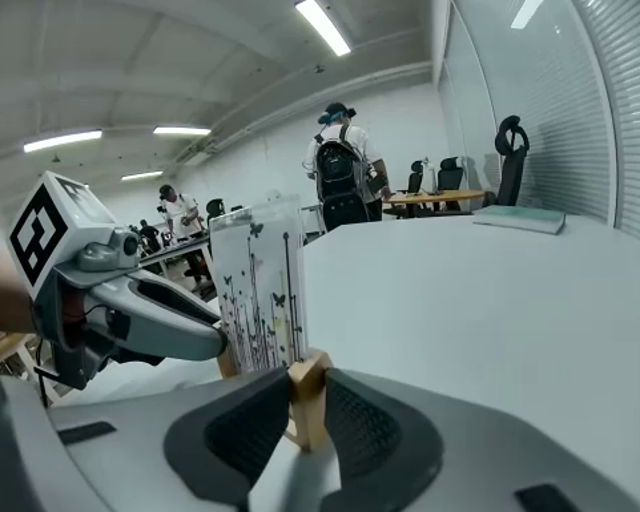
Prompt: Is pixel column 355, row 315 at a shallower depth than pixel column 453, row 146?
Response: Yes

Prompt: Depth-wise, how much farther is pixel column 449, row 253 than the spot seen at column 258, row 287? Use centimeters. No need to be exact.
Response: 26

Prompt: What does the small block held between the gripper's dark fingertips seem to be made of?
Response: It seems to be made of light-coloured wood.

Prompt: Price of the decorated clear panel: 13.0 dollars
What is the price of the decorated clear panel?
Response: The decorated clear panel costs 13.0 dollars.

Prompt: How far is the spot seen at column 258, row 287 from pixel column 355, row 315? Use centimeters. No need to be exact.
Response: 17

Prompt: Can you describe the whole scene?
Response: A gripper in the foreground holds a wooden piece attached to a clear panel decorated with plant and butterfly designs, with another gripper bearing a black and white marker on the left. Behind them is a bright room with a white table, office chairs and long ceiling lights. A person wearing a backpack stands in the background, and others are further away on the left.

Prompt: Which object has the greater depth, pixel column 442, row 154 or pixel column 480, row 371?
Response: pixel column 442, row 154

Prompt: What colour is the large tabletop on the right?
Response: White

